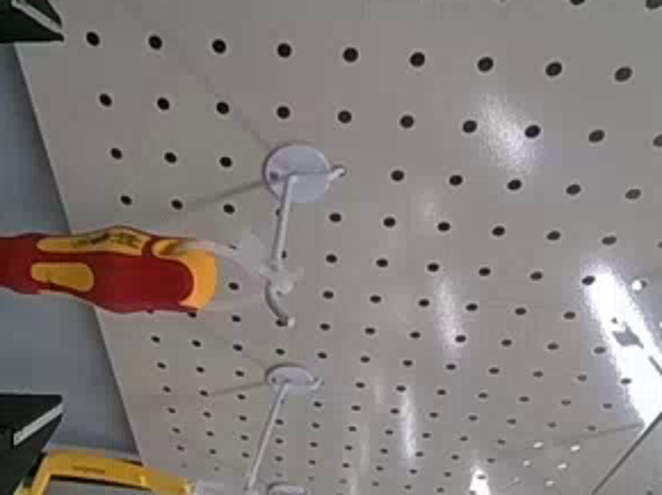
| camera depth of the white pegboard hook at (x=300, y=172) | 24.9 cm |
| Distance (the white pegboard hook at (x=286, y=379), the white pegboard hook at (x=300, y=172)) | 17.1 cm |
